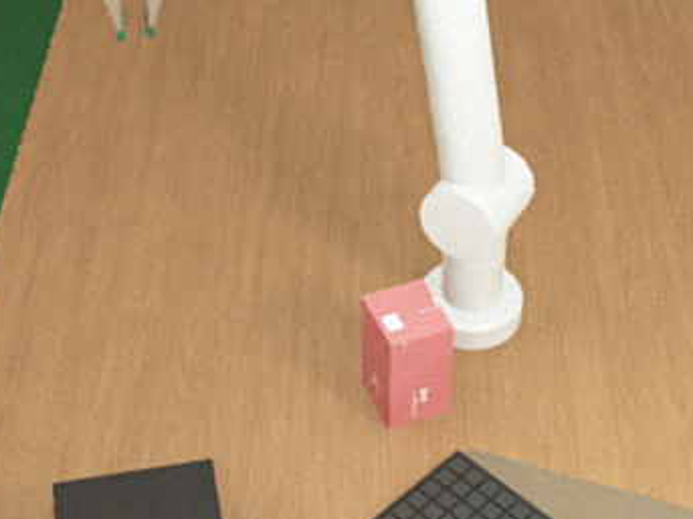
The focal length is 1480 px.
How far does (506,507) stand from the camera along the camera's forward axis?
54.05 inches

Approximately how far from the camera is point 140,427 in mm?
1472

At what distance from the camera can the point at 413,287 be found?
4.727 ft

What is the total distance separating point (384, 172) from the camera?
1.763 m

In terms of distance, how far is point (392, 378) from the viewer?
55.72 inches

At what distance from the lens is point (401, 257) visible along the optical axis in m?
1.653

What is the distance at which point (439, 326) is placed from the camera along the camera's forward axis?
1.402 m

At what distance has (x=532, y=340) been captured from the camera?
61.27 inches
